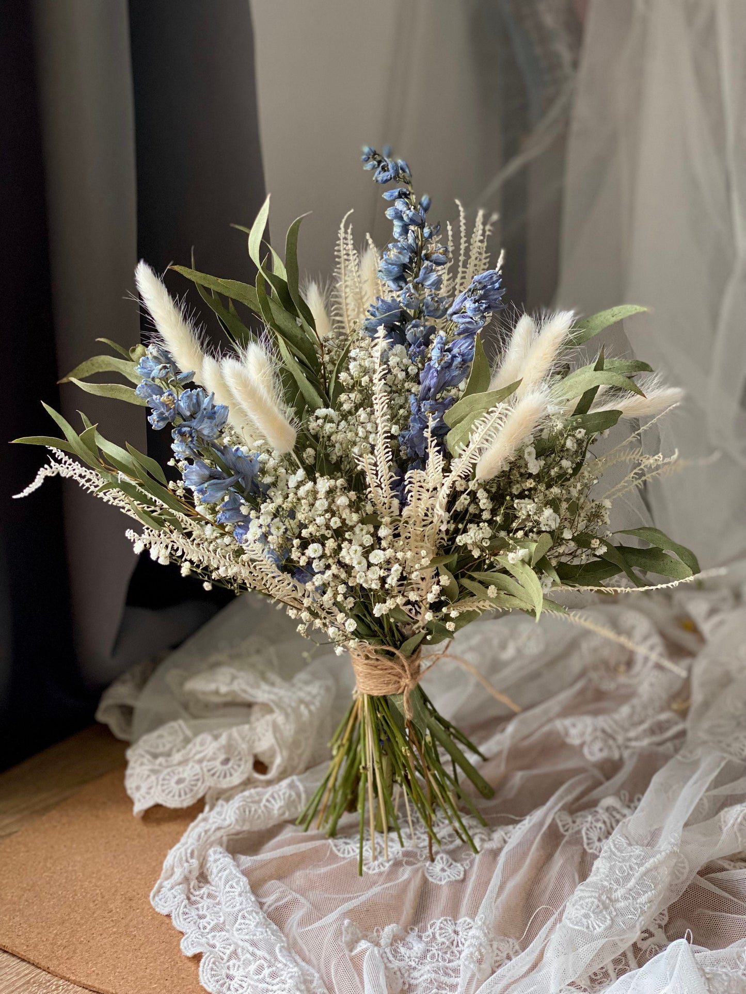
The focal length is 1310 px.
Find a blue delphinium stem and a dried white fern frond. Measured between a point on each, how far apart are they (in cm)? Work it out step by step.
Blue delphinium stem: at (425, 303), depth ≈ 70.3 cm
Dried white fern frond: at (383, 428), depth ≈ 66.4 cm
Gap across the image ≈ 7.3 cm
Depth gap = 70.3 - 66.4 = 3.9 cm
Distance = √(gap across the image² + depth gap²) = √(7.3² + 3.9²) = 8.3 cm
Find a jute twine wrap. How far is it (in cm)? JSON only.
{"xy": [404, 673], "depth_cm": 75.3}
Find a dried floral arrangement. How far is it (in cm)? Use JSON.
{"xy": [381, 470], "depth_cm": 66.7}
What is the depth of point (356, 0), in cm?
99.2
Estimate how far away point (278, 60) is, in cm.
94.9
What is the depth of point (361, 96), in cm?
99.7
